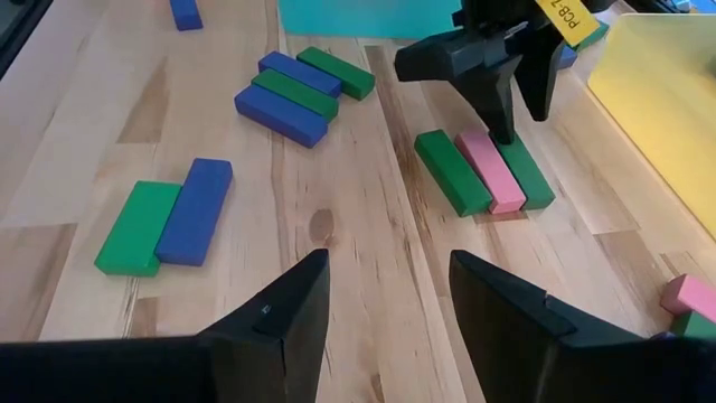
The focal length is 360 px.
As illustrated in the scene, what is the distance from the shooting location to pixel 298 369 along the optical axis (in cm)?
6.9

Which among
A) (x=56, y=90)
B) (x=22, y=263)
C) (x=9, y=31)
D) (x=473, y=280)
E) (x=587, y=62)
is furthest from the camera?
(x=587, y=62)

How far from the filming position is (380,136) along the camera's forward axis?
30.5cm

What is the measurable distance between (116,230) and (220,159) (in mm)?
86

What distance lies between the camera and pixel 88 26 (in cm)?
35.5

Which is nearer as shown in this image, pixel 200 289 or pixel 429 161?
pixel 200 289

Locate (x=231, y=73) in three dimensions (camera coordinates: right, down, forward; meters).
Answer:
(-0.123, -0.119, 0.334)

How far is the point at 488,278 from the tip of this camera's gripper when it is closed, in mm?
30

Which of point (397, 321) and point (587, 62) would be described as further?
point (587, 62)

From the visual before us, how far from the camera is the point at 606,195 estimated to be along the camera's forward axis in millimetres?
292

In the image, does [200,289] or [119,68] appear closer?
[200,289]

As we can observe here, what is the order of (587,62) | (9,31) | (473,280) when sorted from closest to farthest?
(473,280), (9,31), (587,62)

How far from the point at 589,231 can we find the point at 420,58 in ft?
0.58

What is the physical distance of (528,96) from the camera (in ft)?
1.01

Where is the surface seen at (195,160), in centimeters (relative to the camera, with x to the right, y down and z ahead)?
(-11.7, -2.8, 25.0)

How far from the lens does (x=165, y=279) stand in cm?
21.4

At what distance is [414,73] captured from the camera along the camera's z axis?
0.781ft

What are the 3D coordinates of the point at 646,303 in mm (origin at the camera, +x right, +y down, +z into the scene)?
(185, 67, 237)

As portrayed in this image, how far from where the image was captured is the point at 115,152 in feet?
0.88

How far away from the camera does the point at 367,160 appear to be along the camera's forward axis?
0.29 meters

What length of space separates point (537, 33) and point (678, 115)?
0.435ft

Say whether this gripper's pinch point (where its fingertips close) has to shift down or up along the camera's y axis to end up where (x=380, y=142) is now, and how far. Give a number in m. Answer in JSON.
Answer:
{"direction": "up", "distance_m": 0.067}

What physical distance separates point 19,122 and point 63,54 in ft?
0.30

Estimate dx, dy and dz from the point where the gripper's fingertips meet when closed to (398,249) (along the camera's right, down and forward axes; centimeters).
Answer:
(1.2, 1.3, 13.3)

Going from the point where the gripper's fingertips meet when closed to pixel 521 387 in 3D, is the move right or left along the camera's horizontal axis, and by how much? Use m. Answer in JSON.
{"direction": "right", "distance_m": 0.020}

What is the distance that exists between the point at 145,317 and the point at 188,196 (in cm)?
7.6

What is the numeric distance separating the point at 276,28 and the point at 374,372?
351mm
